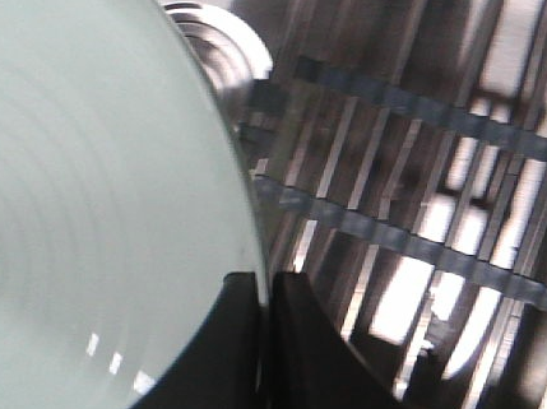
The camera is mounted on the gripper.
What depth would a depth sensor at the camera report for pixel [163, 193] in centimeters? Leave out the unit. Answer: 14.5
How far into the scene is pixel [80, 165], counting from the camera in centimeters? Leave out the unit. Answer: 15.2
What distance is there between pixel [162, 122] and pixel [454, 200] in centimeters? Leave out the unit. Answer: 23.2
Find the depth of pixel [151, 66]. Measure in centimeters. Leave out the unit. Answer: 13.7
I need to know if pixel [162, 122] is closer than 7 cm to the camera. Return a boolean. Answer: false
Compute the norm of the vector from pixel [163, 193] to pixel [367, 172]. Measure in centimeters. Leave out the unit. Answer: 20.9
